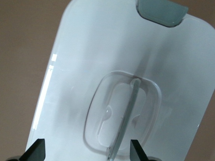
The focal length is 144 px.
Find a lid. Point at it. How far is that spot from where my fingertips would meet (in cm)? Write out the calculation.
Where the fingertips would meet: at (88, 142), depth ~ 16.4 cm
Lid: at (85, 72), depth ~ 20.1 cm
Forward = object depth - fingertip depth = 20.1 - 16.4 = 3.7 cm
Right of the fingertips ~ -0.7 cm
Down from the fingertips ~ -8.5 cm
Total distance = sqrt(forward**2 + right**2 + down**2) = sqrt(3.7**2 + (-0.7)**2 + (-8.5)**2) = 9.3 cm
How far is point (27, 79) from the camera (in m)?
0.324
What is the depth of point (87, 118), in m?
0.212
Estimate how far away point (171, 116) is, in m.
0.221
